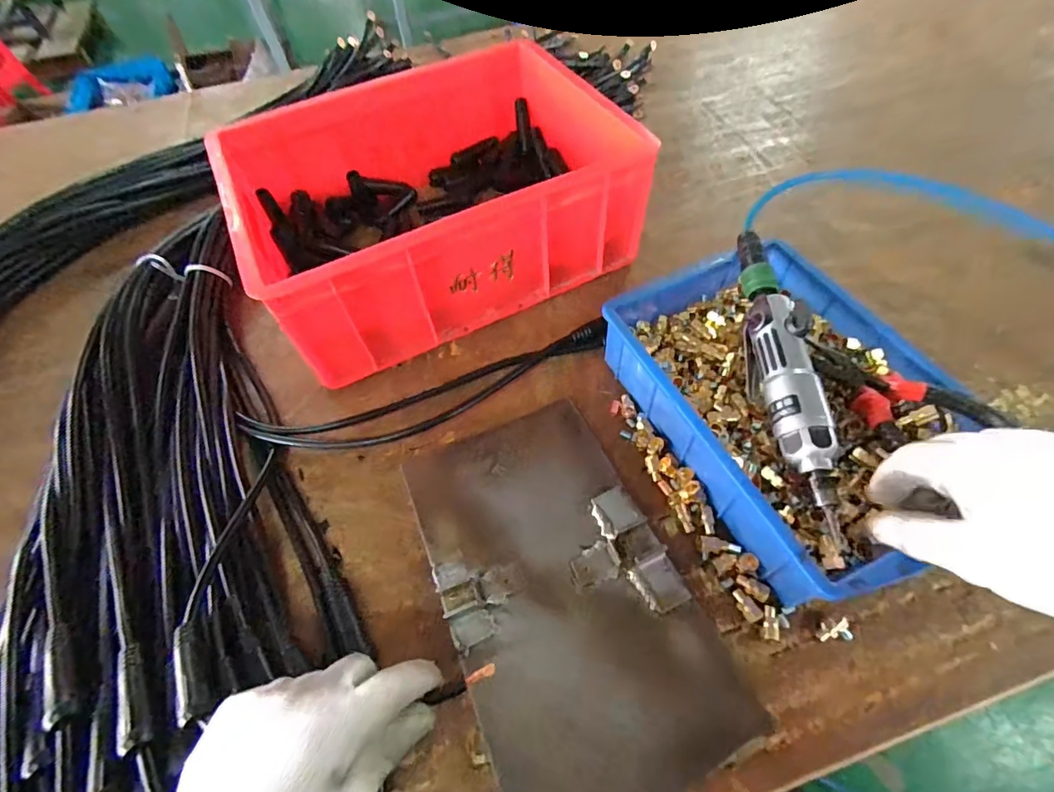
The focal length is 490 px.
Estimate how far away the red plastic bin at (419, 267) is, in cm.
56.3
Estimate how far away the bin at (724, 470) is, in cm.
42.2
